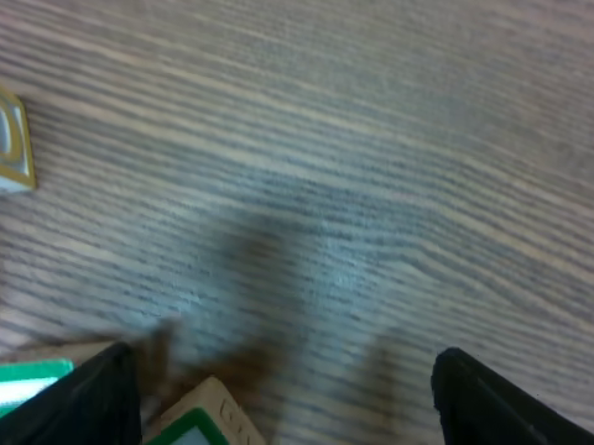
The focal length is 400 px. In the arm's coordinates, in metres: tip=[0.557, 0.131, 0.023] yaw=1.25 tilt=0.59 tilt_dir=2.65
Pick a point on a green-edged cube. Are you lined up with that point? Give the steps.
Green-edged cube: pixel (198, 425)
Going straight down, the gripper lands at: (285, 349)
Error right in the picture ≈ -0.021 m
Error up in the picture ≈ -0.012 m
Picture right, in the arm's axes = (cos(yaw), sin(yaw)) = (cos(1.25), sin(1.25)) = (0.315, 0.949)
Picture up, in the arm's axes = (-sin(yaw), cos(yaw)) = (-0.949, 0.315)
Move = error right × picture right + error up × picture up = -0.021 × (0.315, 0.949) + (-0.012) × (-0.949, 0.315) = (0.005, -0.024) m
Target = tip + move = (0.557, 0.131) + (0.005, -0.024) = (0.562, 0.107) m
Distance to move = √(0.005² + (-0.024)²) = 0.025 m
Lined up (within 0.02 m)? 0.025 ≥ 0.02, so no
